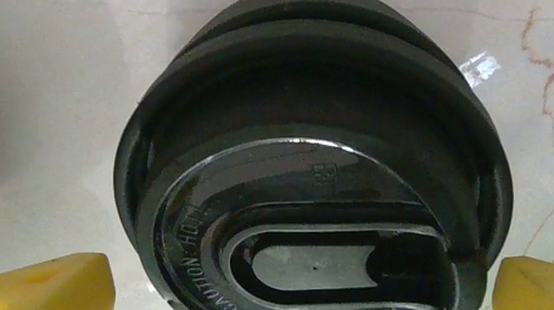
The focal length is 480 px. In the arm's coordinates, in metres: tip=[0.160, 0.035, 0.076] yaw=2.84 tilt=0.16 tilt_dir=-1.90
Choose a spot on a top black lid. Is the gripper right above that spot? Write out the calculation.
Top black lid: pixel (312, 218)
Spot straight below the gripper: (303, 267)
Error right in the picture ≈ 0.002 m
Error up in the picture ≈ 0.013 m
Picture right, in the arm's axes = (cos(yaw), sin(yaw)) = (cos(2.84), sin(2.84)) = (-0.955, 0.297)
Picture up, in the arm's axes = (-sin(yaw), cos(yaw)) = (-0.297, -0.955)
Move = error right * picture right + error up * picture up = 0.002 * (-0.955, 0.297) + 0.013 * (-0.297, -0.955) = (-0.006, -0.012) m
New position = tip + move = (0.160, 0.035) + (-0.006, -0.012) = (0.154, 0.023) m
Distance to move = sqrt((-0.006)^2 + (-0.012)^2) = 0.013 m
Lined up (within 0.02 m)? 0.013 < 0.02, so yes
